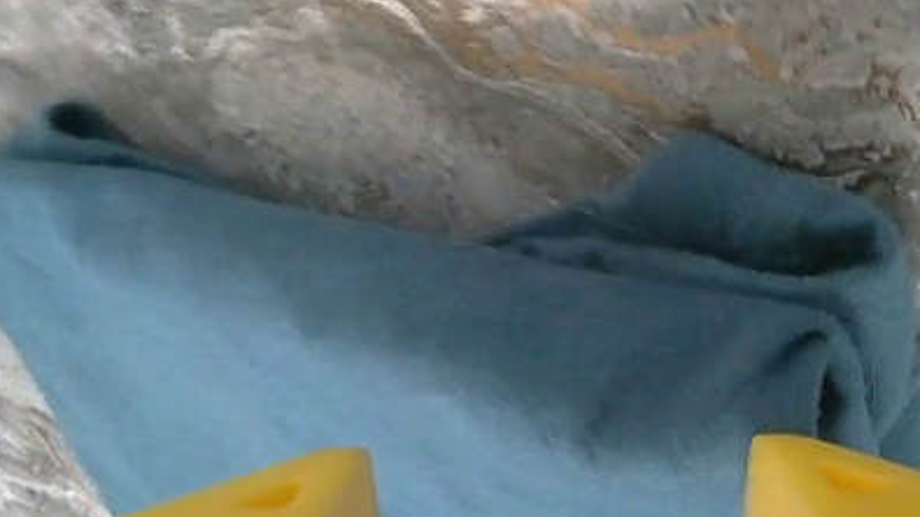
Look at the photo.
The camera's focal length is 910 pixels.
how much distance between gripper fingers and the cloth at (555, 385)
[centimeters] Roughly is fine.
3 cm
